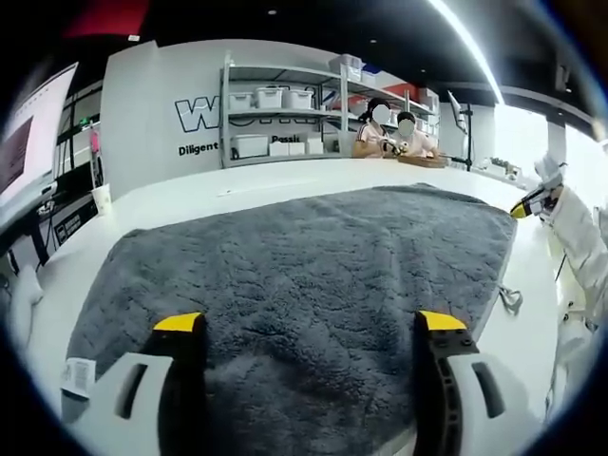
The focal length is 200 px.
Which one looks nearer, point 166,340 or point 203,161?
point 166,340

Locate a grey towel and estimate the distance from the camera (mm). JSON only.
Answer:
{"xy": [304, 266], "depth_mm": 170}

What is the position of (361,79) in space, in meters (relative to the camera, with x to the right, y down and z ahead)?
(0.807, -2.260, 2.365)

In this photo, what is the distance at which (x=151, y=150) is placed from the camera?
5.947 feet

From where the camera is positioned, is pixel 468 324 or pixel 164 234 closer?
pixel 468 324

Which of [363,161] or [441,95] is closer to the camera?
[363,161]

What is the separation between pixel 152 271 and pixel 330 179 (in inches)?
19.44

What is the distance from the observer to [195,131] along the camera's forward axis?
6.768 ft

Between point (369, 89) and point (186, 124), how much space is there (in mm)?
2720

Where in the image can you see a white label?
[76, 373]

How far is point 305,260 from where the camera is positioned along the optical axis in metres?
0.178

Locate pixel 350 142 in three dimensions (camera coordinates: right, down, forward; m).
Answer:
(0.384, -0.793, 1.710)

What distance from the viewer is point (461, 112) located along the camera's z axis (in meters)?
1.358

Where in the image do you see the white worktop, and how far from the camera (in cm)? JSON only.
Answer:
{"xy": [190, 195], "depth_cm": 45.3}

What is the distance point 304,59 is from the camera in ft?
7.612

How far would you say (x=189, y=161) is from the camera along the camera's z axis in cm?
216.4

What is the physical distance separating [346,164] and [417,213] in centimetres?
69.8

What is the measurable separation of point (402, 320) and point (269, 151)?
2439 mm

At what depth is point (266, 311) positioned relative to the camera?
0.122 meters

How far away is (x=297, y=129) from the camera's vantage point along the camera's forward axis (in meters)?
2.762
